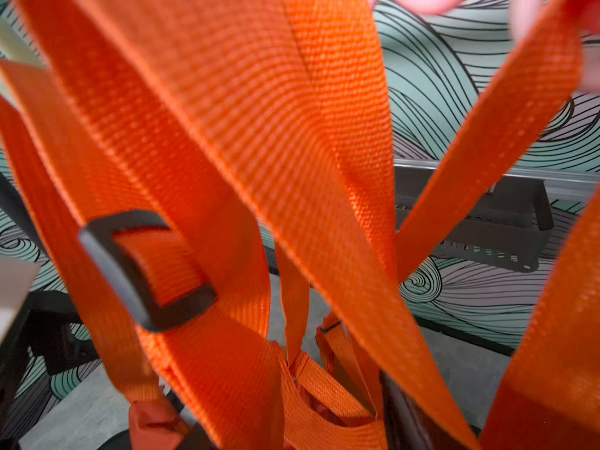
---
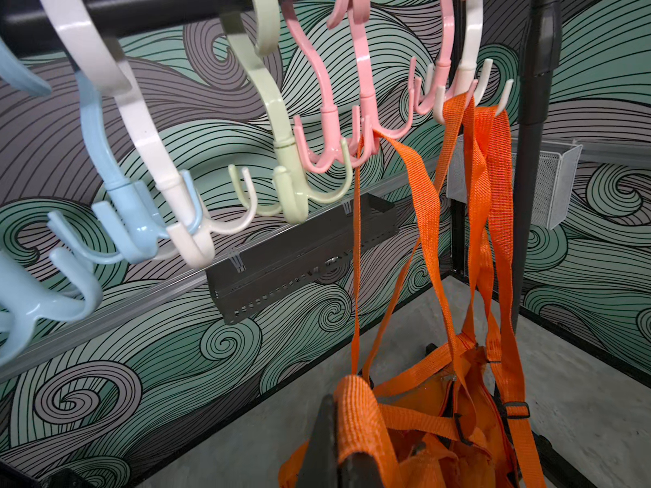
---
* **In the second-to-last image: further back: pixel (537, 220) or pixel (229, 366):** Pixel (537, 220)
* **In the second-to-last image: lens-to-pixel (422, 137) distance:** 42.8 centimeters
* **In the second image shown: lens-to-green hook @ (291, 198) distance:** 18.7 centimeters
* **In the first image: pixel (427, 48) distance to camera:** 36.1 centimeters
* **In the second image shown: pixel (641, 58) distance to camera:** 43.2 centimeters
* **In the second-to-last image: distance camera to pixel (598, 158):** 32.0 centimeters
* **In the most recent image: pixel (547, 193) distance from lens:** 52.7 centimeters
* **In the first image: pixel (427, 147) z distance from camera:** 43.2 centimeters
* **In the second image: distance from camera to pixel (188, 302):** 61.5 centimeters
